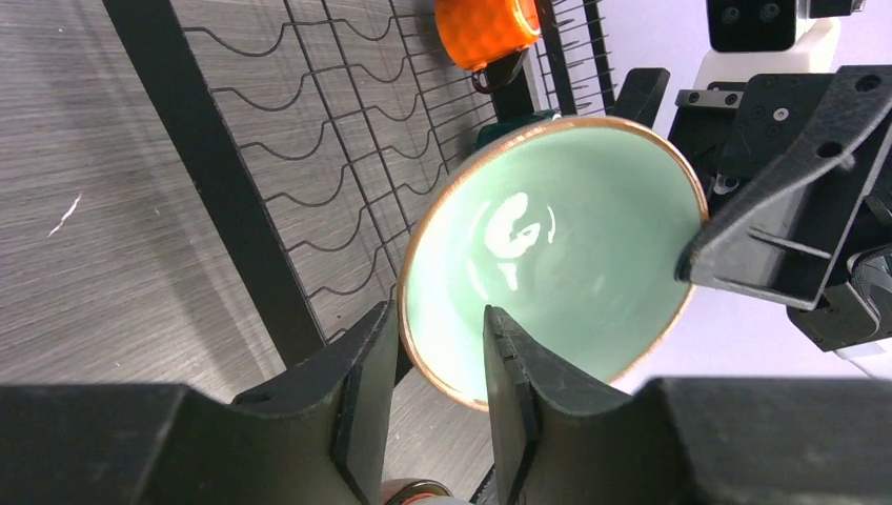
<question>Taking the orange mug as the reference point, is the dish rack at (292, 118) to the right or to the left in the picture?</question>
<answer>left</answer>
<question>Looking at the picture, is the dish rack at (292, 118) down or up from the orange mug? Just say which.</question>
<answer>down</answer>
